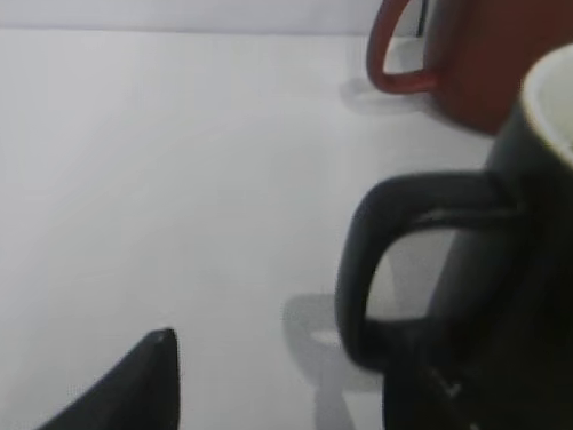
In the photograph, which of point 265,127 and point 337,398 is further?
point 265,127

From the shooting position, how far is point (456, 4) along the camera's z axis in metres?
0.250

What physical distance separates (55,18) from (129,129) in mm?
142

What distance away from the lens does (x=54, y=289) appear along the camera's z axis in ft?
0.612

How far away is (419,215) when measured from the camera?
11.1 cm

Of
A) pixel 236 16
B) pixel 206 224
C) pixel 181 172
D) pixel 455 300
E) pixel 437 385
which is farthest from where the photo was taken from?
pixel 236 16

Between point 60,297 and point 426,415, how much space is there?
134 mm

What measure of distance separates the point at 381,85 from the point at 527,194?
16.2cm

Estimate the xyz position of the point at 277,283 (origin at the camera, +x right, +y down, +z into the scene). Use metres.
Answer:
(-0.003, 0.023, 0.192)

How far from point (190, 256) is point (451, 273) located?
9.4 cm

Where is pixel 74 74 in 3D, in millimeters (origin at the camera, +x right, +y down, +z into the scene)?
(-116, -76, 305)

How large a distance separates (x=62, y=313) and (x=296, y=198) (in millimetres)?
98

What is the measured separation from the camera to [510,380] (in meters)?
0.123

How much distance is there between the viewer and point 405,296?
188 mm

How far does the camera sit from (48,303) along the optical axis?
7.15 inches

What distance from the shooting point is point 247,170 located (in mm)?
241

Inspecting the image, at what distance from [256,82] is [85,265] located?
0.495 ft

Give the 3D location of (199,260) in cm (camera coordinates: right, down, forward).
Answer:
(-3.1, 1.6, 19.9)

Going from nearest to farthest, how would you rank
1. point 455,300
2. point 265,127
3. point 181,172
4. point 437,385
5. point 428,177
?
point 437,385 < point 428,177 < point 455,300 < point 181,172 < point 265,127

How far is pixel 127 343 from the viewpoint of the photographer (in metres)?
0.171

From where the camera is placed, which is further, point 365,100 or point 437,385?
point 365,100

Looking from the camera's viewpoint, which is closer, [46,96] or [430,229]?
[430,229]

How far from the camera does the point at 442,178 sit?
0.382ft
